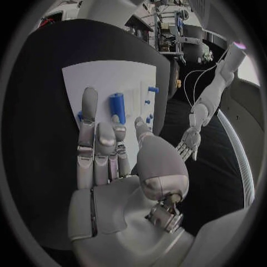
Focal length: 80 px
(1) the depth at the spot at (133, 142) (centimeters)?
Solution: Around 31.2 centimeters
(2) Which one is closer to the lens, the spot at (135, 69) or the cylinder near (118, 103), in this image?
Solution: The cylinder near (118, 103)
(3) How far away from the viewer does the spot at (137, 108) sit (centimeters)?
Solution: Around 26.6 centimeters
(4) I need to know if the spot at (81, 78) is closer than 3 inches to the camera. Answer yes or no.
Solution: No
